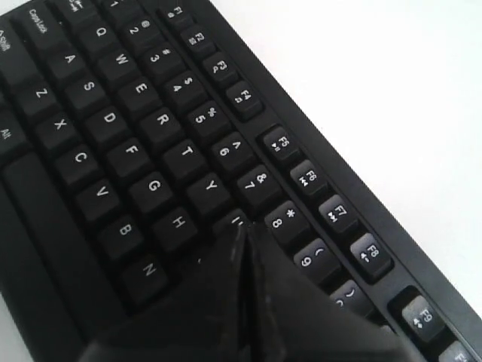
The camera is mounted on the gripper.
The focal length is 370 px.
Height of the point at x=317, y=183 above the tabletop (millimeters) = 22
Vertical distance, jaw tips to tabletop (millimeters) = 43
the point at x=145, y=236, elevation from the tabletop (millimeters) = 19
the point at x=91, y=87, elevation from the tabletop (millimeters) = 20
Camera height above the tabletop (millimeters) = 168
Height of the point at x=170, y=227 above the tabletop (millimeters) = 21
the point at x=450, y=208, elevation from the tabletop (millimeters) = 0
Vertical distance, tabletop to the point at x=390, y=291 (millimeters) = 20
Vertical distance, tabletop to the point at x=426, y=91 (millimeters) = 0
